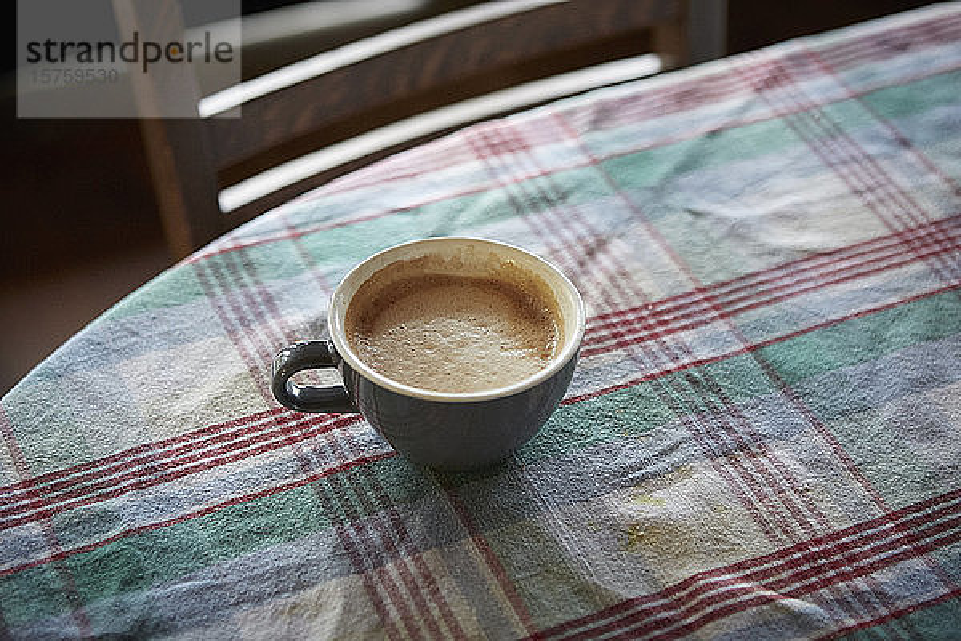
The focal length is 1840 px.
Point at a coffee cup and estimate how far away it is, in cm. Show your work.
Location: (442, 350)
Endpoints: (273, 375), (583, 327)
Span in the image = √((583 − 273)² + (375 − 327)²) = 314 px
True span ≈ 11.8 cm
Depth = focal length × true span / span in the image = 1840 × 11.8 / 314 = 69.1 cm
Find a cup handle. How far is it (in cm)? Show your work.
Location: (308, 391)
Endpoints: (284, 348), (338, 412)
Span in the image = √((338 − 284)² + (412 − 348)²) = 84 px
True span ≈ 3.1 cm
Depth = focal length × true span / span in the image = 1840 × 3.1 / 84 = 67.9 cm
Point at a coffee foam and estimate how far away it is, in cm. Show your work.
Location: (455, 322)
Endpoints: (346, 321), (561, 326)
Span in the image = √((561 − 346)² + (326 − 321)²) = 215 px
True span ≈ 8.2 cm
Depth = focal length × true span / span in the image = 1840 × 8.2 / 215 = 70.2 cm
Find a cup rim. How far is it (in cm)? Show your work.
Location: (455, 396)
Endpoints: (327, 326), (583, 332)
Span in the image = √((583 − 327)² + (332 − 326)²) = 256 px
True span ≈ 9.4 cm
Depth = focal length × true span / span in the image = 1840 × 9.4 / 256 = 67.6 cm
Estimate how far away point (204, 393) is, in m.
0.733
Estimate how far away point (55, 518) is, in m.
0.685
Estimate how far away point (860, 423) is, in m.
0.720
